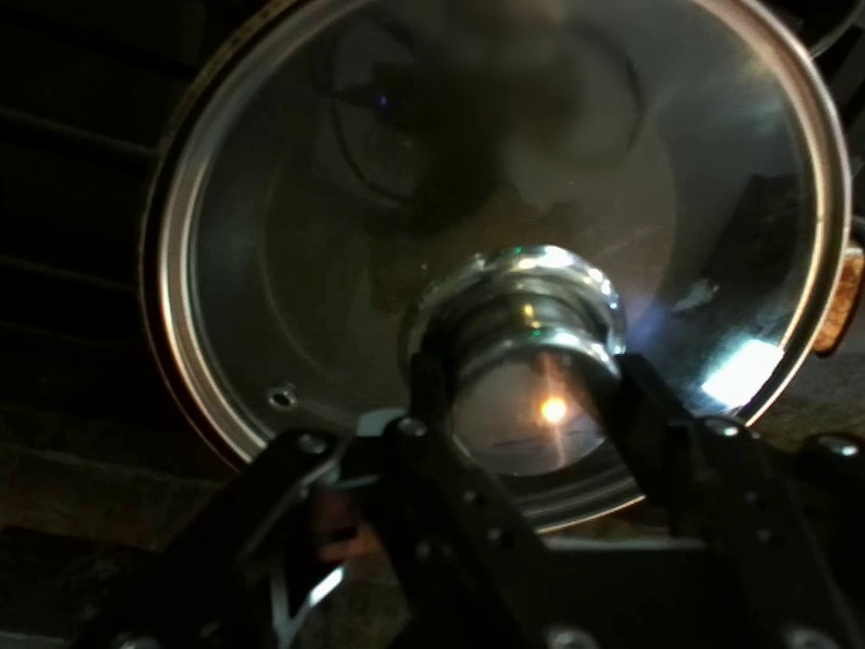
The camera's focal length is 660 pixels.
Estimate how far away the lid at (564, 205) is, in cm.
17.0
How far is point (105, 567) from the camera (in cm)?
29.8
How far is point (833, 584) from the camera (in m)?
0.078
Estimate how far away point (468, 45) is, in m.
0.153
